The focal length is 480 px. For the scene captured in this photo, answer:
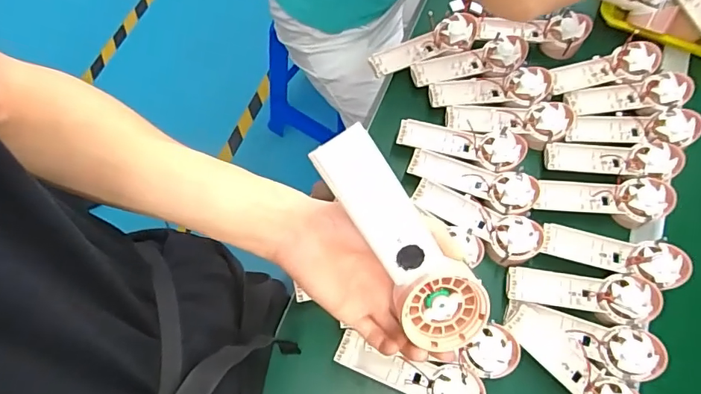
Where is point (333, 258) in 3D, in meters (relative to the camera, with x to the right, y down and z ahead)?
(-0.012, 0.046, 0.357)

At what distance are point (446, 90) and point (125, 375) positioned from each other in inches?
23.26

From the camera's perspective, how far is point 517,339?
1.910 feet

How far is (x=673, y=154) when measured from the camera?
2.203 ft

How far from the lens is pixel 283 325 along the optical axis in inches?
23.67

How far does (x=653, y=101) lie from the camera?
2.387ft

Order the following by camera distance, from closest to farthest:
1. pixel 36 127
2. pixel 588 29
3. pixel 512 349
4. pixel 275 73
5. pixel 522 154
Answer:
pixel 36 127 < pixel 512 349 < pixel 522 154 < pixel 588 29 < pixel 275 73

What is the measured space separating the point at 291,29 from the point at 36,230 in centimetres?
82.3

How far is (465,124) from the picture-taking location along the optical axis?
71.3 cm

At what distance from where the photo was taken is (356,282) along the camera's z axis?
0.37m

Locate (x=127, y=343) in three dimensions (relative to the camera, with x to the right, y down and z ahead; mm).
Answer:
(-145, 95, 313)

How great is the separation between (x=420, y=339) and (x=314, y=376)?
27.1 centimetres

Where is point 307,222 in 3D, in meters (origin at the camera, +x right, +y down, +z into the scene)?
(-0.032, 0.019, 0.355)

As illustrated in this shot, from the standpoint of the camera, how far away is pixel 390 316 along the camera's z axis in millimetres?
385

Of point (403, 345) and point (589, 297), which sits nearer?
point (403, 345)

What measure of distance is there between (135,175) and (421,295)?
0.22 meters

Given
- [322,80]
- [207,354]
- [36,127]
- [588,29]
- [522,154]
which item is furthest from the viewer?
[322,80]

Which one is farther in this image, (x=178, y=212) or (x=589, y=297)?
(x=589, y=297)

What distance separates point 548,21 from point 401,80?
10.33 inches

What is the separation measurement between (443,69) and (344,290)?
0.49 m

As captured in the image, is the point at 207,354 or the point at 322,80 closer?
the point at 207,354

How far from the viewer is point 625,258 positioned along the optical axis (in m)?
0.63

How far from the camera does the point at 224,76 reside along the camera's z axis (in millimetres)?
2367
